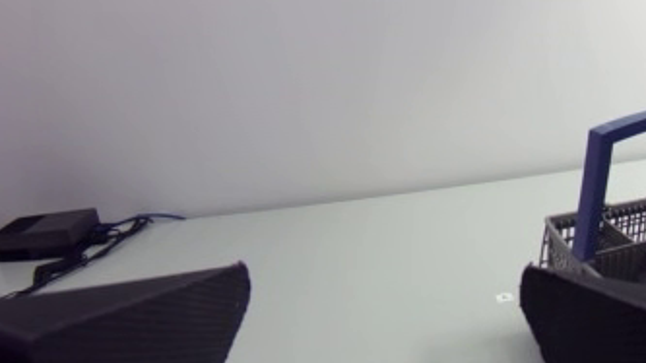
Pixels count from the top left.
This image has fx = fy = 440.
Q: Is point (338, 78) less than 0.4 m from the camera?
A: No.
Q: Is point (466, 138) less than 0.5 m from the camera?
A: No.
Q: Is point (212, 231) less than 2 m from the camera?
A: Yes.
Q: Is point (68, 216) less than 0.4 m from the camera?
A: No.
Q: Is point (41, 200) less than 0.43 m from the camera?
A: No.
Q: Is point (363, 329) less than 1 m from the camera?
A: Yes.
